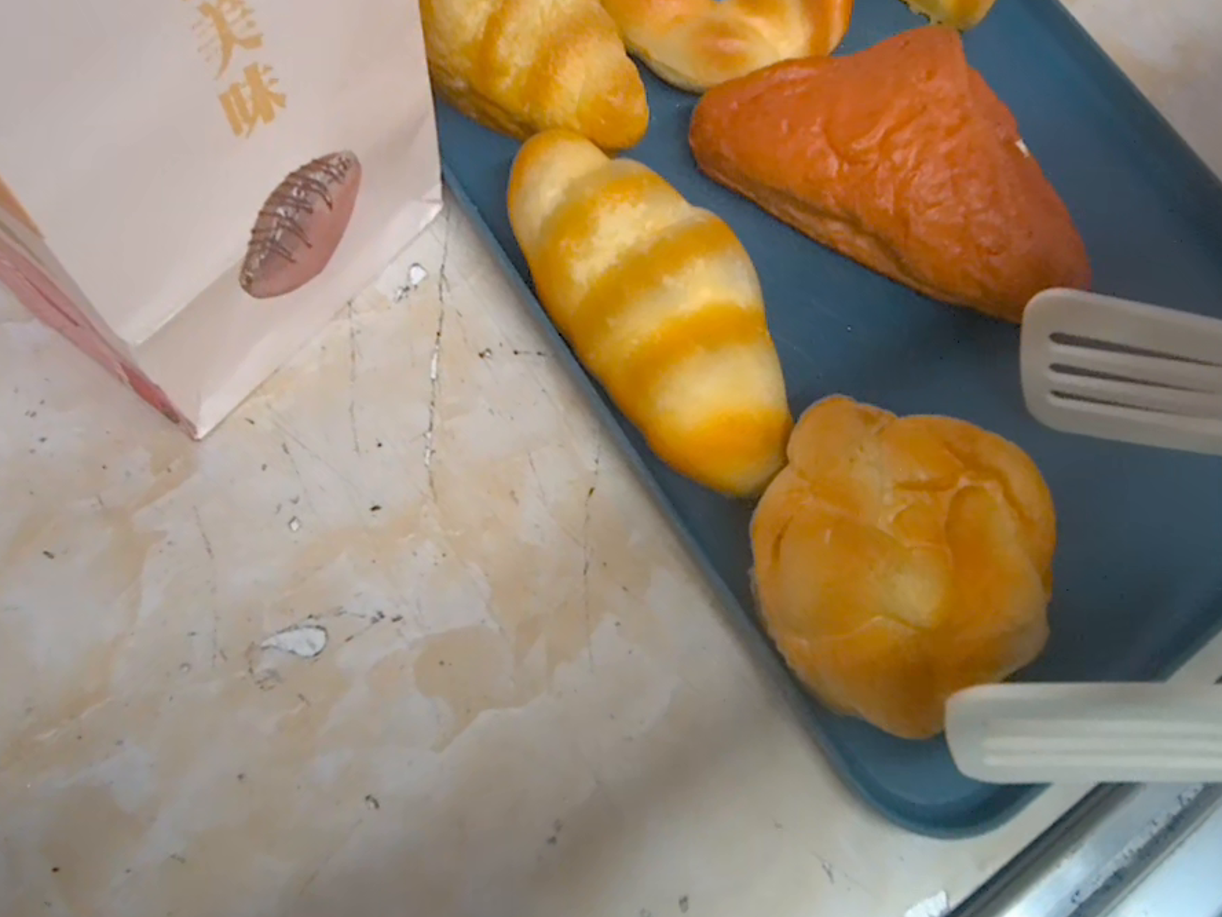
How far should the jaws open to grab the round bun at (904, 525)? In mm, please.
~81 mm

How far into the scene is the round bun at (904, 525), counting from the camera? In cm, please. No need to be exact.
~25 cm

